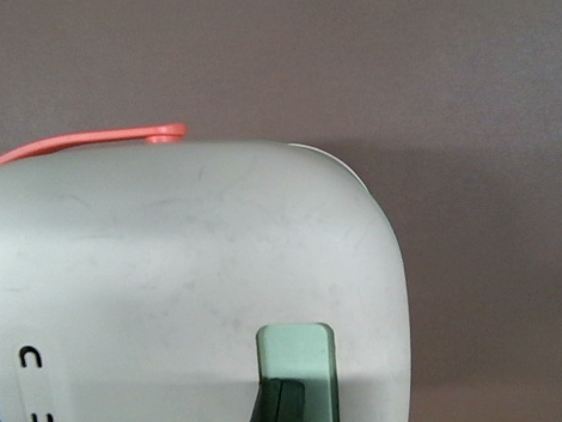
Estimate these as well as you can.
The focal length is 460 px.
Which has more distance from the camera: the rice cooker near (166, 322) or point (465, 270)? -> Point (465, 270)
Range to the pale green button near (298, 367)? Answer in cm. -> About 15.0cm
I'm trying to figure out how much farther back point (536, 38) is than point (393, 295). Any idea? Answer in cm. -> About 13.2cm
Compute the depth of point (75, 95) in camera coordinates. Answer in cm. -> About 34.0cm
how far away is point (312, 46) from the camera in this shot
Answer in cm. -> About 31.0cm
farther from camera: point (29, 292) than point (543, 121)? True or false? -> False
Estimate the real-world distance between the rice cooker near (166, 322) and the pale green button near (298, 367). Answer in cm. -> About 4.6cm
